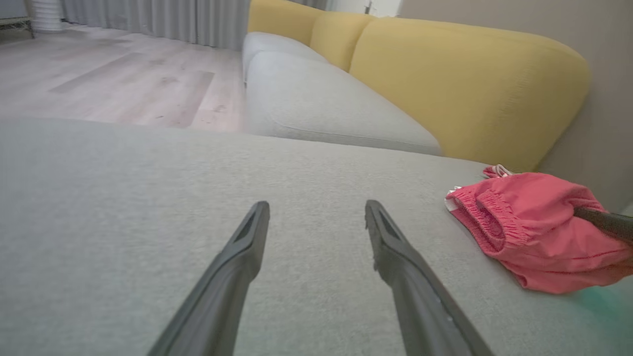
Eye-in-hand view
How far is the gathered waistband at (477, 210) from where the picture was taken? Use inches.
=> 10.8 inches.
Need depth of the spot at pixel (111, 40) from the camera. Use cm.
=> 224.1 centimetres.
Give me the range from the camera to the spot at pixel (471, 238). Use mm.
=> 277 millimetres.
